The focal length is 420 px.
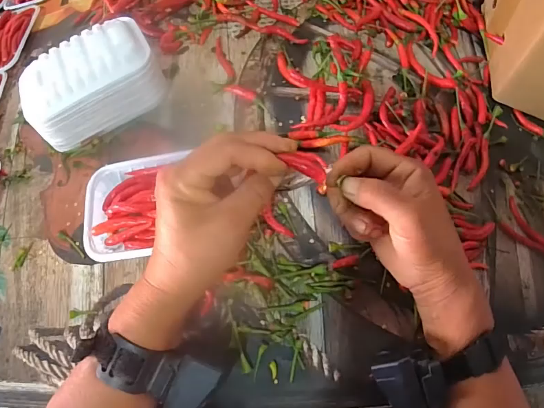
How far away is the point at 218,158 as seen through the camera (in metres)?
0.25

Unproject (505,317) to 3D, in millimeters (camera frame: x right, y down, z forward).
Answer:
(210, 87, 325)

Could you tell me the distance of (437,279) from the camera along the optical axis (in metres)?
0.27

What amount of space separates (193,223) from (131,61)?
19.9cm

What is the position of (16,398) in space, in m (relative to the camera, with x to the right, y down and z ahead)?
(-0.238, 0.172, 0.310)

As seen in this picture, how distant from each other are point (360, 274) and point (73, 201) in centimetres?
27.5

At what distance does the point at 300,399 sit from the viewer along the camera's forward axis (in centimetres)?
30.5

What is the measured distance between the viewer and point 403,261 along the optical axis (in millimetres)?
279

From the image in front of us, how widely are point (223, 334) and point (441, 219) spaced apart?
0.19 metres

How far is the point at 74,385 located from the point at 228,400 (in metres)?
0.12

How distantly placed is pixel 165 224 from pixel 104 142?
19.5 cm

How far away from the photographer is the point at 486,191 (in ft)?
1.21

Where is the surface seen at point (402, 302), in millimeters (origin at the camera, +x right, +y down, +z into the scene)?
(109, 76, 331)

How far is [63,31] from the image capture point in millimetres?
479

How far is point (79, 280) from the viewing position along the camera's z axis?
351 mm

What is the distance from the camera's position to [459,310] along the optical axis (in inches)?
10.52

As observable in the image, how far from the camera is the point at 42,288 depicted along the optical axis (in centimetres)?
35.1
